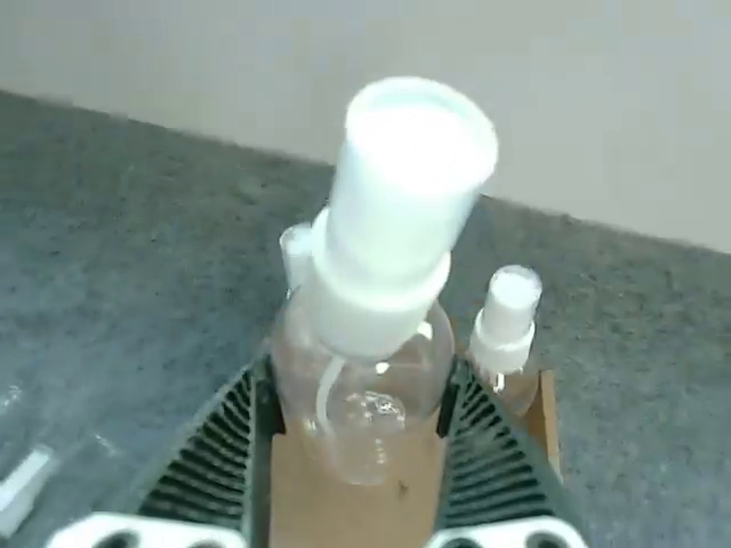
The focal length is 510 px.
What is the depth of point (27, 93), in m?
0.494
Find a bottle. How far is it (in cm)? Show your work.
Position in the image: (504, 331)
Opposite edges: (471, 338), (531, 340)
Size in the image = sqrt((531 - 471)^2 + (340 - 338)^2) = 60 px
Actual size: about 2.2 cm
Distance from the camera = focal length * actual size / size in the image = 510 * 2.2 / 60 = 18.7 cm
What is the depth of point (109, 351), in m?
0.322
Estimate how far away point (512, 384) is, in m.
0.207
